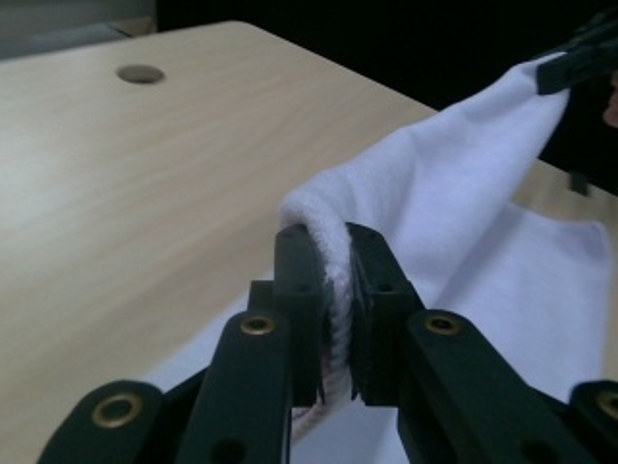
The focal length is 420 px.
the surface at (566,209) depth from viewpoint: 425 mm
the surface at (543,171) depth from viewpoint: 475 mm
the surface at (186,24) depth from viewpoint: 1333 mm
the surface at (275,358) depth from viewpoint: 63 mm
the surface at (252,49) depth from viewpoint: 554 mm
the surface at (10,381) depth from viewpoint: 191 mm
